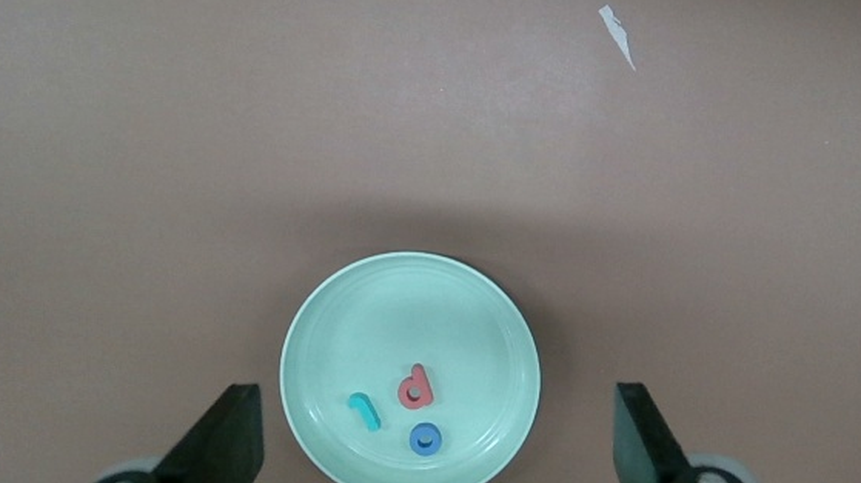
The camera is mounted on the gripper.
**Question:** Gripper needs to go left or right to reach the green plate at (396,303)?
**Answer:** Left, that's it.

